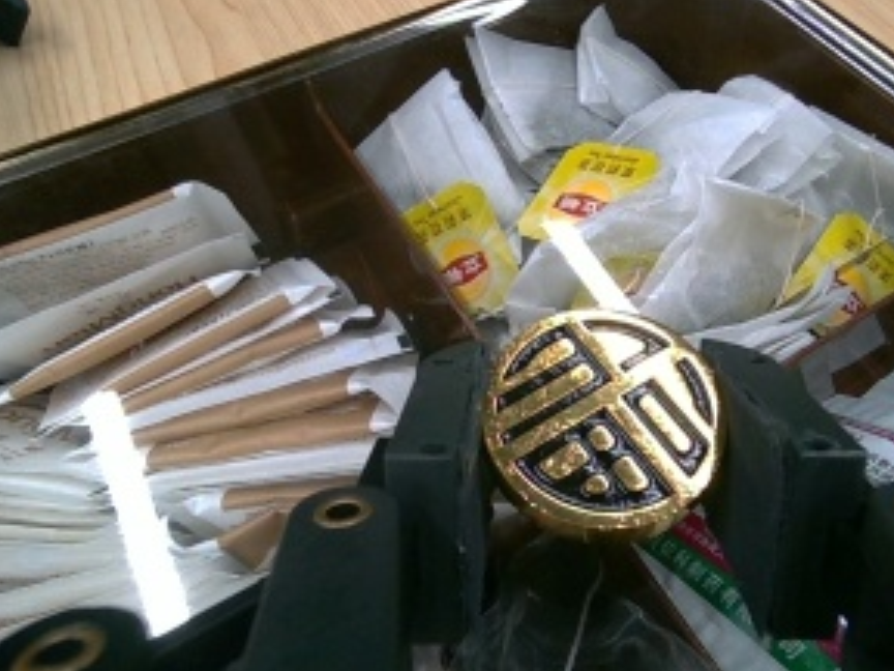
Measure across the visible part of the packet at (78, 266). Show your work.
Actual size ≈ 1.5 cm
Endpoints: (66, 225), (86, 291)
Apparent size = sqrt((86 - 66)^2 + (291 - 225)^2) = 69 px
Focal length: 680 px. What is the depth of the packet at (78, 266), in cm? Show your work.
Distance = focal length * actual size / apparent size = 680 * 1.5 / 69 = 14.8 cm
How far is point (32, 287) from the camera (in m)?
0.148
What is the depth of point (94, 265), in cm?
15.1
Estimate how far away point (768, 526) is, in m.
0.076
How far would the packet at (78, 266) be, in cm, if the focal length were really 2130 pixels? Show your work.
Distance = focal length * actual size / apparent size = 2130 * 1.5 / 69 = 46.3 cm
